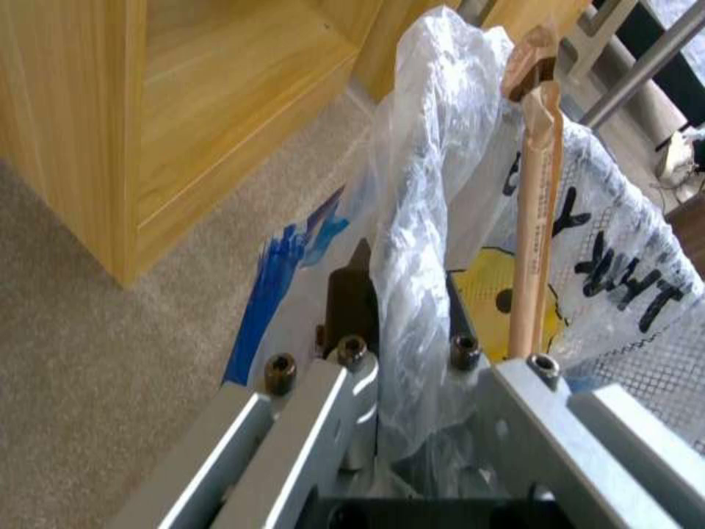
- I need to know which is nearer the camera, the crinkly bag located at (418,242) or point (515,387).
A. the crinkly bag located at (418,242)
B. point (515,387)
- B
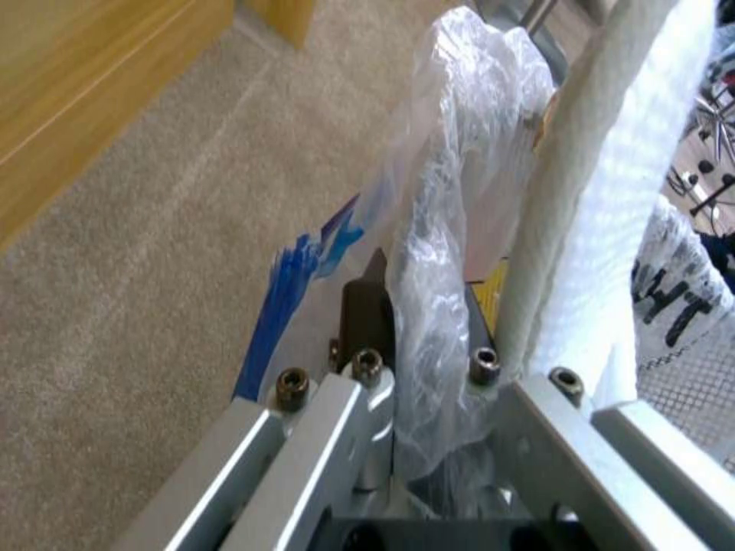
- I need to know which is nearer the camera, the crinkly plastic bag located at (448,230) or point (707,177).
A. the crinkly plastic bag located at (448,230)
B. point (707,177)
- A
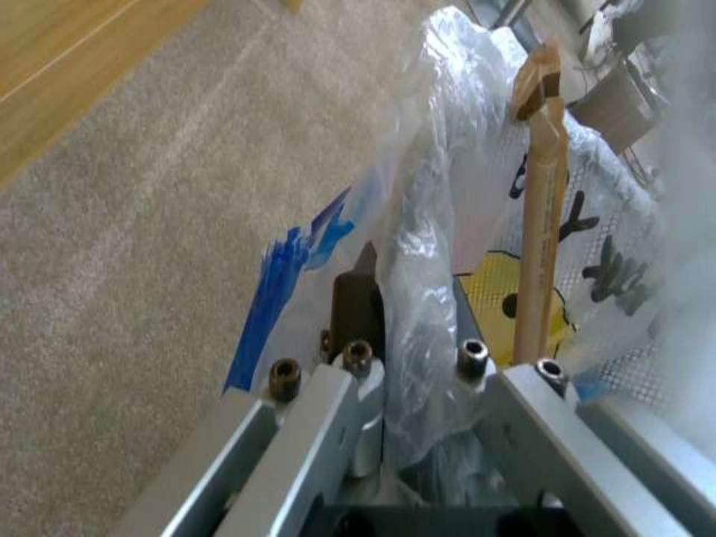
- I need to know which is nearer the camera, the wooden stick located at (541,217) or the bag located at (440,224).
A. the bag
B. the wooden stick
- A
